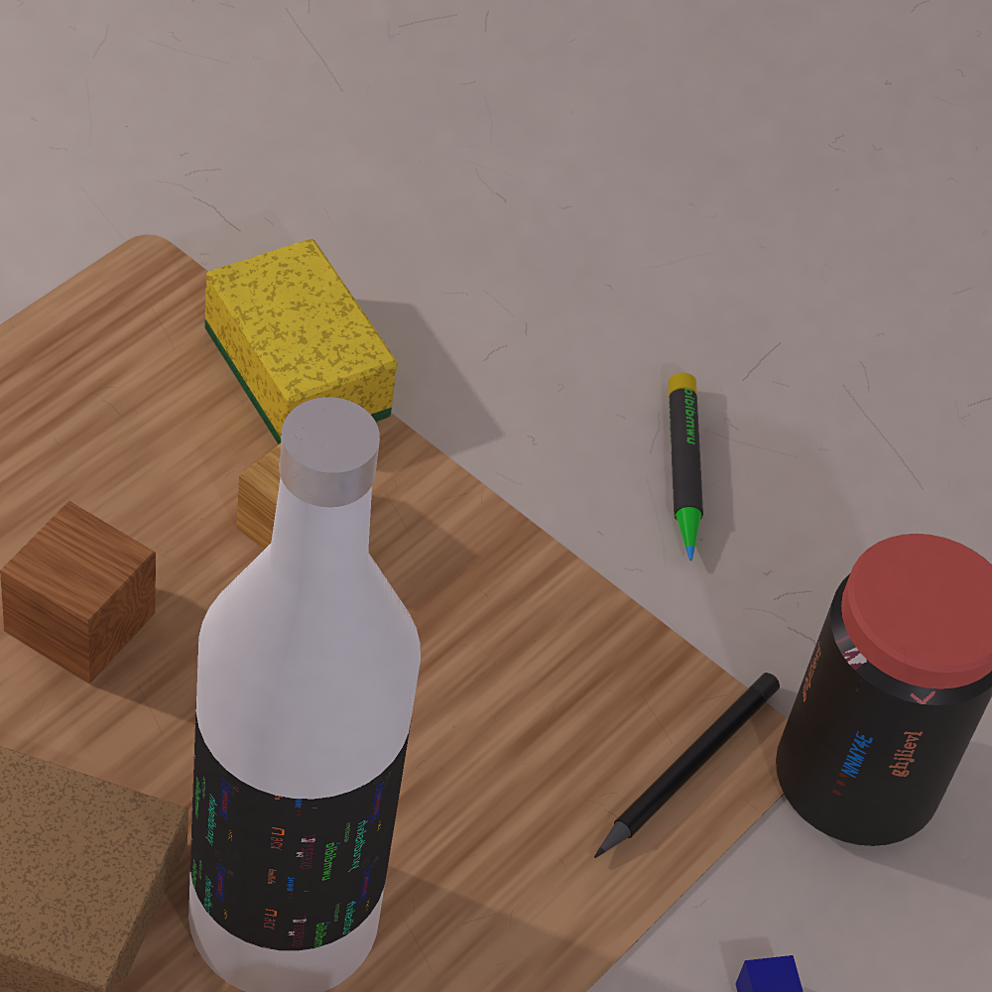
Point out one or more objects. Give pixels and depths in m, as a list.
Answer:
- pen (690, 761): 1.055 m
- block (78, 591): 1.029 m

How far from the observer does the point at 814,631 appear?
1119mm

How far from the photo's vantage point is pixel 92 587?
103.1 cm

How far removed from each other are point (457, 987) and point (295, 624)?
0.786ft

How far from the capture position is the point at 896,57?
136.8cm

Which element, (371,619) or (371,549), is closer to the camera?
(371,619)

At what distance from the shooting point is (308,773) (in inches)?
33.33

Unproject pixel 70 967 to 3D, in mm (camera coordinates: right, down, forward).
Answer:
(-160, 178, 943)

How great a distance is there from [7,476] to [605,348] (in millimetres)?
293

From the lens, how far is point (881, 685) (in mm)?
962

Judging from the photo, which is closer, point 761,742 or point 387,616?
point 387,616

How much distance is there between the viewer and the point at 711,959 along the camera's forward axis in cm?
101.1

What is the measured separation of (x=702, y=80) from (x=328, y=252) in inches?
9.60

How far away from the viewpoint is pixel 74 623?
1027 millimetres

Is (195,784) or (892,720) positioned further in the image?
(892,720)

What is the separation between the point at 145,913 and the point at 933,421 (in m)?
0.463

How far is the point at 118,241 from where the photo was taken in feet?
3.993

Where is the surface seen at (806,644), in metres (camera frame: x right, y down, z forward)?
(0.139, 0.066, 1.114)
